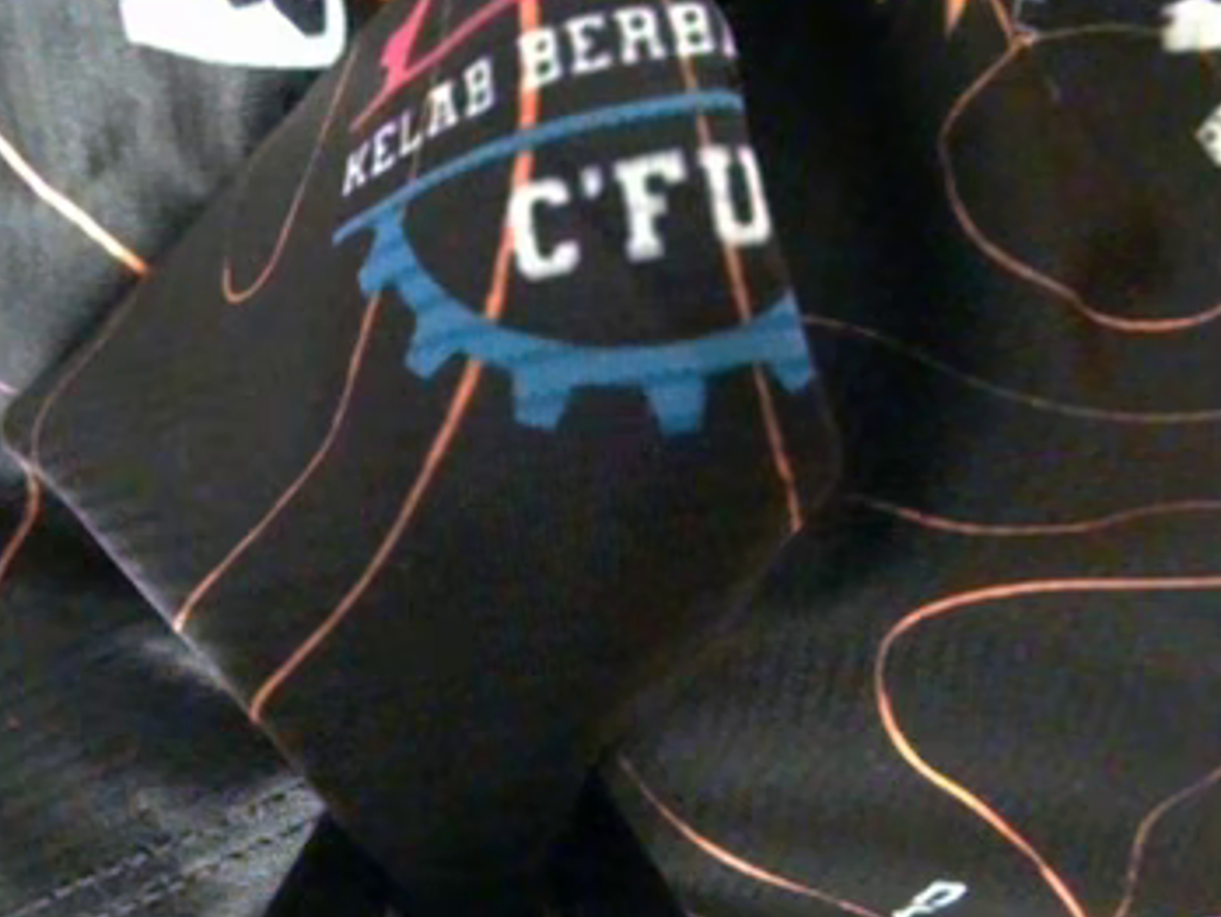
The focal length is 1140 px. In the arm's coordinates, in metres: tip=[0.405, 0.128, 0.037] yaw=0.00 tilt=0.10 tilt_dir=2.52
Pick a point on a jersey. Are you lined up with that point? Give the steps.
Jersey: pixel (509, 481)
Spot straight below the gripper: (490, 584)
Offset right in the picture ~ 0.004 m
Offset up in the picture ~ 0.033 m
Picture right, in the arm's axes = (cos(yaw), sin(yaw)) = (cos(0.00), sin(0.00)) = (1.000, 0.000)
Picture up, in the arm's axes = (-sin(yaw), cos(yaw)) = (0.000, 1.000)
Move = offset right * picture right + offset up * picture up = 0.004 * (1.000, 0.000) + 0.033 * (0.000, 1.000) = (0.004, 0.033) m
Goal = tip + move = (0.405, 0.128) + (0.004, 0.033) = (0.409, 0.161) m
Length of the move = sqrt(0.004**2 + 0.033**2) = 0.033 m
Lined up (within 0.02 m)? 0.033 >= 0.02, so no
